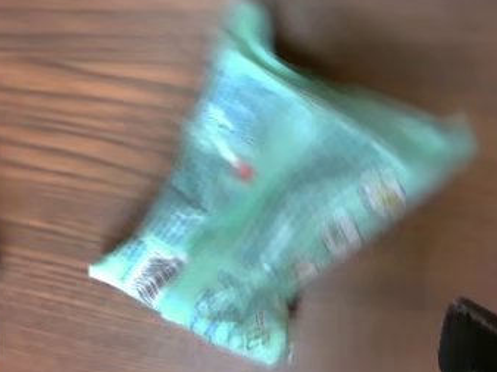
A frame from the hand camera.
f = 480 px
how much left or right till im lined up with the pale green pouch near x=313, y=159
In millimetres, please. 29 millimetres right
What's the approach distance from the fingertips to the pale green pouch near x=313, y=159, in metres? approx. 0.053 metres
